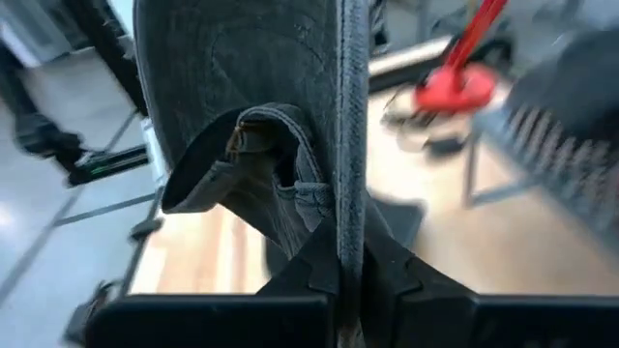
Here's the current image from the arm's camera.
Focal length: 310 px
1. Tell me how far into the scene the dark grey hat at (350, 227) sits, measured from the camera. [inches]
Depth: 2.9 in.
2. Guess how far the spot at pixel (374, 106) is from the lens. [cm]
Estimated at 68.0 cm.
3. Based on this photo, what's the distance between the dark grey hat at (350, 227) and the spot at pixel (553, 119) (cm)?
Estimated: 27.0 cm.
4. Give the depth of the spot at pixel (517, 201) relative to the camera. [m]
Somewhere near 0.412 m.
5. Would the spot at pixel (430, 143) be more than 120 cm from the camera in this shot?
no
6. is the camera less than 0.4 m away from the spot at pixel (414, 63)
no
